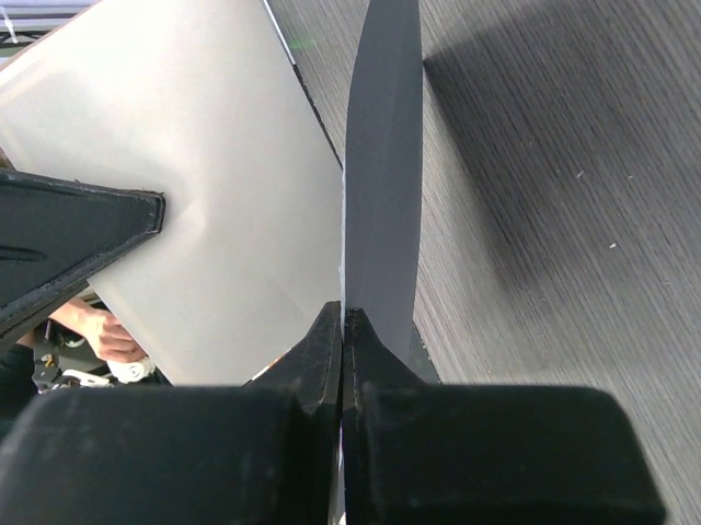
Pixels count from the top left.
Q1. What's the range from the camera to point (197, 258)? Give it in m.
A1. 0.138

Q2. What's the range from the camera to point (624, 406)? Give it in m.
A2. 0.206

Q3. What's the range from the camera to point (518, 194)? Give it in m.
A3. 0.219

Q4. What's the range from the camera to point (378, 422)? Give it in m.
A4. 0.034

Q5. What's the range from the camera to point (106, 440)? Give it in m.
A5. 0.032

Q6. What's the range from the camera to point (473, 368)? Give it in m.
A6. 0.293

